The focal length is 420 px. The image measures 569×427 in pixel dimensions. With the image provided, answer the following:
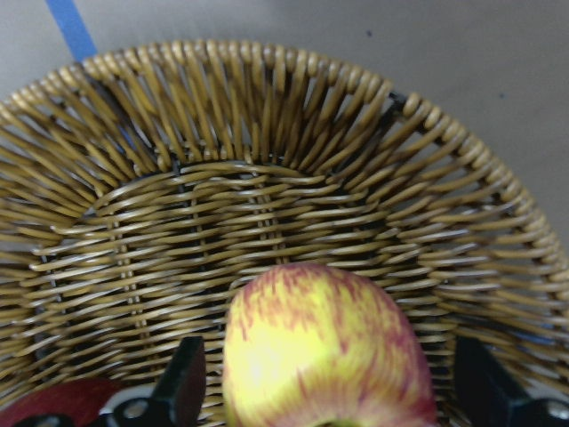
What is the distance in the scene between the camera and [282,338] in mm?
106

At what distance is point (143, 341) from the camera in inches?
6.79

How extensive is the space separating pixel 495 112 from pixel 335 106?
69mm

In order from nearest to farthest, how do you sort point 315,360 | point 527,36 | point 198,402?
point 315,360
point 198,402
point 527,36

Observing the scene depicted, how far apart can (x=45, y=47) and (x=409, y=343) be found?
0.167 m

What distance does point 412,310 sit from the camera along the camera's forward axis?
6.72 inches

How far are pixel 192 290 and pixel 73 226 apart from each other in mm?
53

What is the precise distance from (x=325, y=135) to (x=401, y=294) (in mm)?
73

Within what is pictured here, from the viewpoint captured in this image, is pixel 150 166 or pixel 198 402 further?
pixel 150 166

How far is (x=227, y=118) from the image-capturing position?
0.143m

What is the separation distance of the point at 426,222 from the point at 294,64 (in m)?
0.076

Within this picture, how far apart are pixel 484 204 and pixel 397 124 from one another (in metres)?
0.038

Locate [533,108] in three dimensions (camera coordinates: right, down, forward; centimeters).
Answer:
(9.1, -4.0, 15.6)

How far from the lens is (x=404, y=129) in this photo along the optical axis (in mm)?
127

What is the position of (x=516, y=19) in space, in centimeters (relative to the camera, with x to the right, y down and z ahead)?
(8.1, -7.0, 14.9)

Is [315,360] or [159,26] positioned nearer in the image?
[315,360]

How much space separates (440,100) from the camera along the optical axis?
157mm

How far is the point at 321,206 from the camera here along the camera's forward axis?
16.2 centimetres

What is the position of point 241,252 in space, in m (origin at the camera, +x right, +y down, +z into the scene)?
(-0.020, 0.016, 0.166)

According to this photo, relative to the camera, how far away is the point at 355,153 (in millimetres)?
145

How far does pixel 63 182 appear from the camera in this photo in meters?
0.152

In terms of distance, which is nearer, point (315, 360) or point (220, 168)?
point (315, 360)

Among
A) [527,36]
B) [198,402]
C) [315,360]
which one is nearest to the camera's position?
[315,360]
